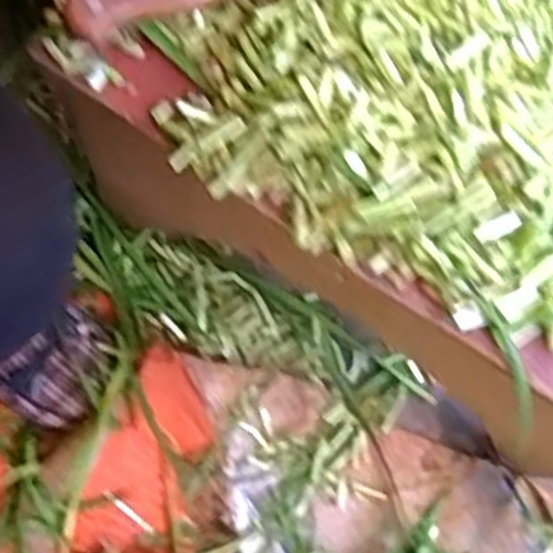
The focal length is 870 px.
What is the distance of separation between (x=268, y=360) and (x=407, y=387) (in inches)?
4.55

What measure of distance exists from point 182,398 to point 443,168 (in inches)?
12.45

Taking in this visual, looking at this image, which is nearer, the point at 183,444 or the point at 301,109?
the point at 301,109

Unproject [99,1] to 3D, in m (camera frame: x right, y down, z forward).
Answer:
(-0.090, -0.140, 0.428)

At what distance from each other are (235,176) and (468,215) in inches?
4.71

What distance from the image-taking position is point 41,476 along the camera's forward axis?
2.241ft

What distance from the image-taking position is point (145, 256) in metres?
0.748

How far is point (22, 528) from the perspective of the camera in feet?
2.223

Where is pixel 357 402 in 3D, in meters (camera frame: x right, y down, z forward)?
(0.066, 0.098, 0.738)

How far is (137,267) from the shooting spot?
74.3 cm

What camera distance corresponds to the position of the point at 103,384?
67.6 centimetres

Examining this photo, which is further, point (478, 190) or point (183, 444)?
point (183, 444)

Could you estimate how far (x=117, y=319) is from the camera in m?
0.706

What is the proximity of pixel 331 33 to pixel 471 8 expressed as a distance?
7.4cm

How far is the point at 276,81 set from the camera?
0.451 m

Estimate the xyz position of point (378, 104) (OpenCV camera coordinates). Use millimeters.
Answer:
(52, -87, 436)

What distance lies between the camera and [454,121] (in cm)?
43.6

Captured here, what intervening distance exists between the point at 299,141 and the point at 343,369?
34.1cm

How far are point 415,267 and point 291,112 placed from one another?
0.101 m

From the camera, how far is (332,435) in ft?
2.374
